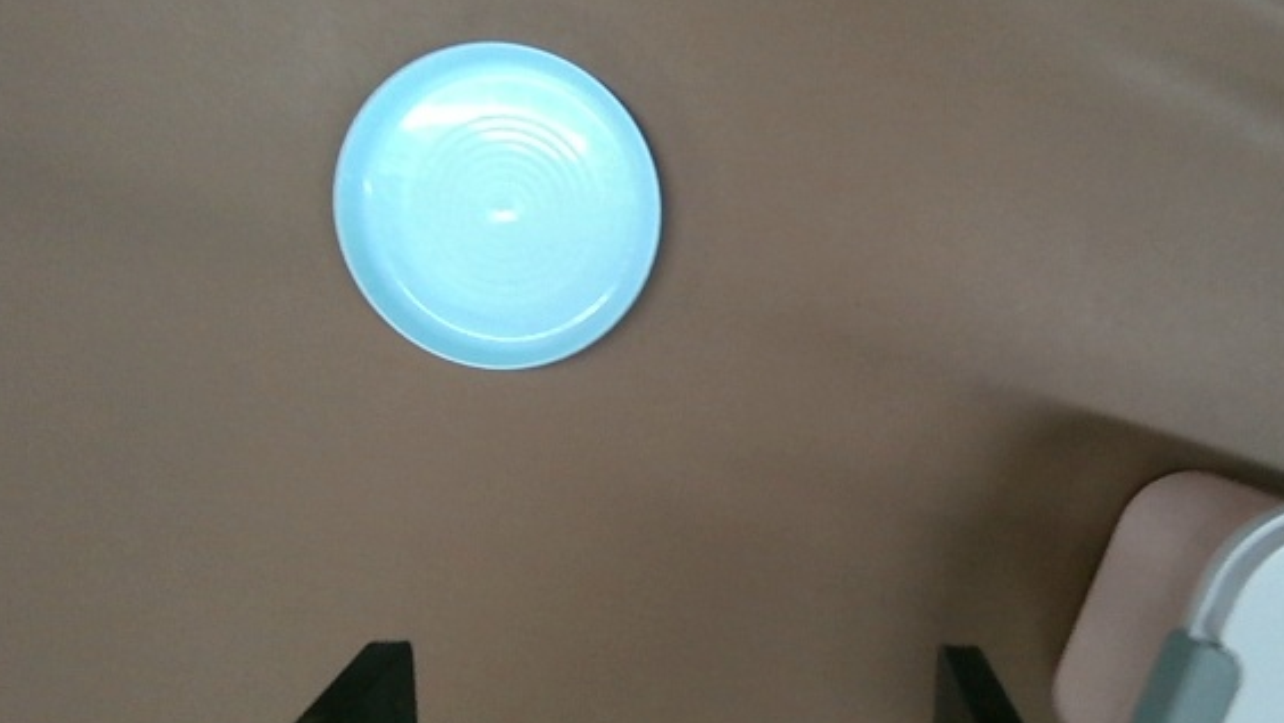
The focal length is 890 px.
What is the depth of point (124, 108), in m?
0.50
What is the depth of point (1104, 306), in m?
0.55
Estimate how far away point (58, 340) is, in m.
0.52
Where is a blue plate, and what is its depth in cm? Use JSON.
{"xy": [498, 208], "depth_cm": 51.8}
